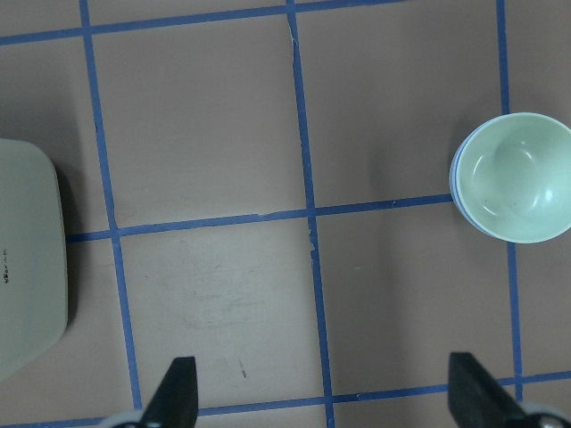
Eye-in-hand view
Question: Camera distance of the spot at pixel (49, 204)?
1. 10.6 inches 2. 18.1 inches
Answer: 2

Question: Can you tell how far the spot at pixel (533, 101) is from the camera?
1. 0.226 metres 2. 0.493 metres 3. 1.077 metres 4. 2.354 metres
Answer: 2

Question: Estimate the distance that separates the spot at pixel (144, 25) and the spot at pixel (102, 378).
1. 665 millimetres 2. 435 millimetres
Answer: 2

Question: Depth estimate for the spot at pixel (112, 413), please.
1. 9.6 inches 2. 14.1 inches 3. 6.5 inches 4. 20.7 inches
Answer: 4

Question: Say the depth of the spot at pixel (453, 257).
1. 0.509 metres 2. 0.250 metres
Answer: 1

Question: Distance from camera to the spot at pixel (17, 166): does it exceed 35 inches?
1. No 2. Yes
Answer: 1

